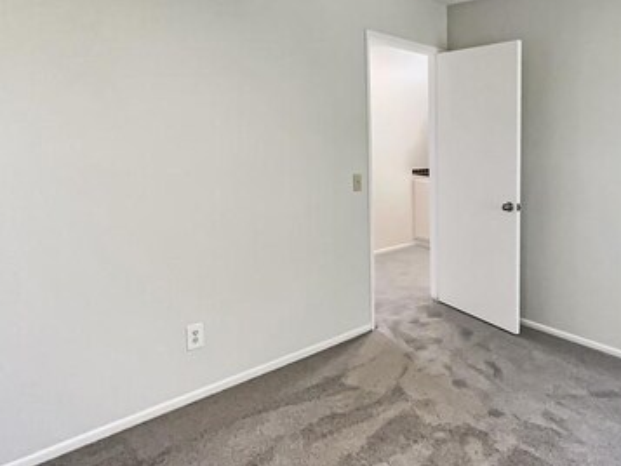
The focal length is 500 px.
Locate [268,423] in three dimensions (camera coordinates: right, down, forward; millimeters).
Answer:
(-170, 877, 2462)

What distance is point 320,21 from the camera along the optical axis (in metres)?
2.87

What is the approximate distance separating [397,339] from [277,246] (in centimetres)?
106

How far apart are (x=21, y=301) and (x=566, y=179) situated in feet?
9.68

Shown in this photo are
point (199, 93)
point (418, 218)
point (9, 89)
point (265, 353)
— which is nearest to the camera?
point (9, 89)

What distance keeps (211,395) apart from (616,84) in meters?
2.86

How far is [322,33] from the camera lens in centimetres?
289

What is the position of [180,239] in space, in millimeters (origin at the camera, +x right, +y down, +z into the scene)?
(-599, 18, 2526)

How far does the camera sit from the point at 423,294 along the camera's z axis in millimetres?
4180

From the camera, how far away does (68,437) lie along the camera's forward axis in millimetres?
2364

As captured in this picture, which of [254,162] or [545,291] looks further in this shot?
[545,291]

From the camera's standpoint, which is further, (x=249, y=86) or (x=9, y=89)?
(x=249, y=86)

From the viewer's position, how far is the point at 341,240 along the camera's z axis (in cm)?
317

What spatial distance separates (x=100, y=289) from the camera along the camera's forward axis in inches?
92.2

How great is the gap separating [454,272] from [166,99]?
2.37 m

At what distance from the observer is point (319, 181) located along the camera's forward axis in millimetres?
3006

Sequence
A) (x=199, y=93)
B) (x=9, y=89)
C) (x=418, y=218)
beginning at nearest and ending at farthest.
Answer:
(x=9, y=89) → (x=199, y=93) → (x=418, y=218)

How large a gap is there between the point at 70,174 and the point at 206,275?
0.78m

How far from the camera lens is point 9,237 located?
211 centimetres

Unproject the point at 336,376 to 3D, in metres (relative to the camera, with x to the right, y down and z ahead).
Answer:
(0.17, 0.79, 2.84)

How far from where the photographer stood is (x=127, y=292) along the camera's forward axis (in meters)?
2.42

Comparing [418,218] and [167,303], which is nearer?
[167,303]

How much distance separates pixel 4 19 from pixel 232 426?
1908 mm
